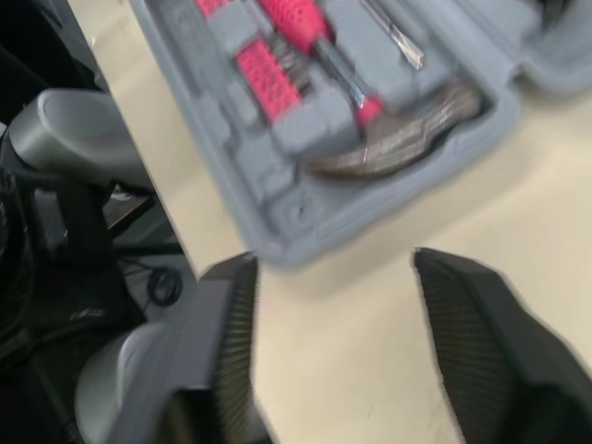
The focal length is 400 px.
what is distance between the surface at (223,178) and the surface at (538,156)
No need to be exact. Answer: I get 13 centimetres.
Say whether the surface at (112,377) is located less than 54 centimetres from the camera that shot this. Yes or no? Answer: Yes.
Check which of the surface at (257,35) and the surface at (538,156) is farther from the camera. Answer: The surface at (257,35), by depth.
need distance the surface at (257,35) to the surface at (234,94)
No need to be exact. Answer: That's roughly 3 centimetres.
What's the z-distance of the surface at (303,337) from the camera? No need to be exact. Answer: Depth: 17 centimetres.
What is the Euclidean distance between the surface at (303,337) and the surface at (112,377)? No need to be exact. Answer: About 14 centimetres, straight-line.
